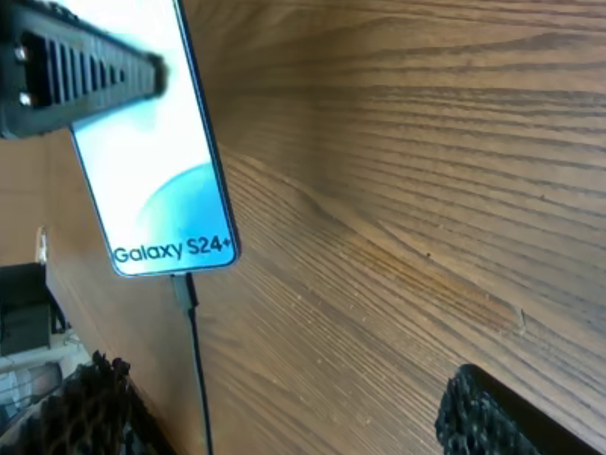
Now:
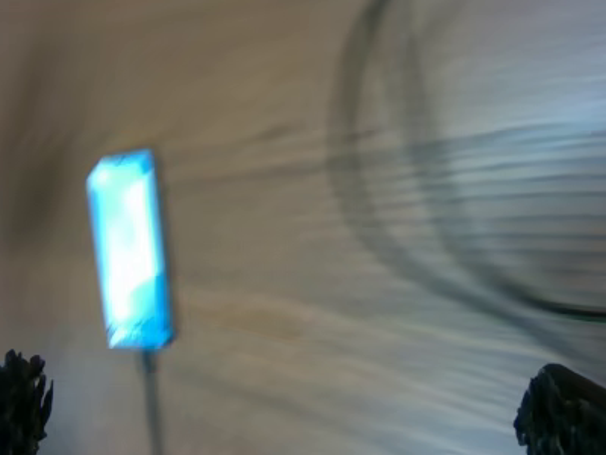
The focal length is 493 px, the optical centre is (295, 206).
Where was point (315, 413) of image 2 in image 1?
hidden
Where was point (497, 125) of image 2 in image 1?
out of view
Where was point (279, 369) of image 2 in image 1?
[464, 357]
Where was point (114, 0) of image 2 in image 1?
out of view
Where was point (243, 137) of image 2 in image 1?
[496, 38]
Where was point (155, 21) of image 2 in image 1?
out of view
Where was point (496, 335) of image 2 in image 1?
out of view
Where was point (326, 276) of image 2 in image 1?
[577, 266]
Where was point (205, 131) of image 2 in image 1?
[439, 21]
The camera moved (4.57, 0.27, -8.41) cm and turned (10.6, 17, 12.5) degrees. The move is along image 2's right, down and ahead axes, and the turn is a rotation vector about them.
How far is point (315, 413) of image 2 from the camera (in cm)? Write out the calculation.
Same point in image 1: hidden, so can't triangulate
Estimated depth ≈ 34.2 cm
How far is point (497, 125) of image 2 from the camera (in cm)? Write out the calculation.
Same point in image 1: out of view, so can't triangulate
Estimated depth ≈ 26.8 cm
